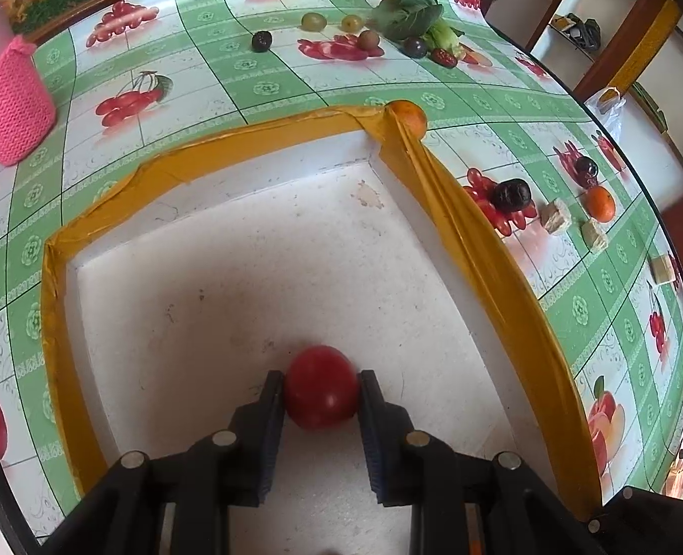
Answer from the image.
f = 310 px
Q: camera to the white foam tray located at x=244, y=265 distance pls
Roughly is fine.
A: 14 cm
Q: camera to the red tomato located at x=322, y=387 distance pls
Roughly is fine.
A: 10 cm
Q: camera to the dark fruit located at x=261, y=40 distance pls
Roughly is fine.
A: 21 cm
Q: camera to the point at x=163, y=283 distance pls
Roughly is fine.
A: 13 cm
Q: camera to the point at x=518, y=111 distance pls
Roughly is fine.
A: 26 cm
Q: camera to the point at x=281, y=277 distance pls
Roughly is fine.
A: 14 cm
